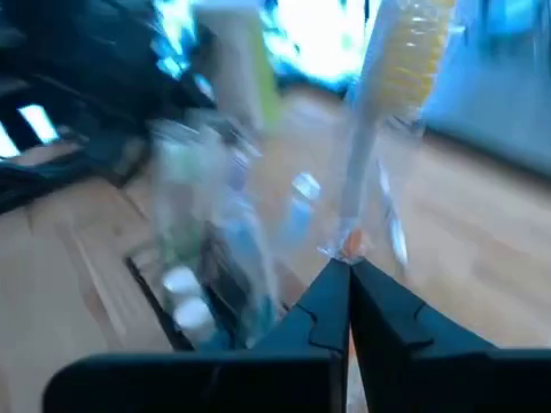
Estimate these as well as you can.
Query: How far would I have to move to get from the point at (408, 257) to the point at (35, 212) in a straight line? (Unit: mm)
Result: ~512 millimeters
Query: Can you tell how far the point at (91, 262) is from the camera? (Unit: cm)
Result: It's 46.9 centimeters away.
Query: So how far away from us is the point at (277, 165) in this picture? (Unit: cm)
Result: It's roughly 57.3 centimeters from the lens.
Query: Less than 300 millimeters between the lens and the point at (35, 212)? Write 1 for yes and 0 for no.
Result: 0
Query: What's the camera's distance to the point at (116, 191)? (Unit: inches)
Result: Roughly 22.8 inches.
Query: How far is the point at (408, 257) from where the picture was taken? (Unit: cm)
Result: It's about 40.0 centimeters away.
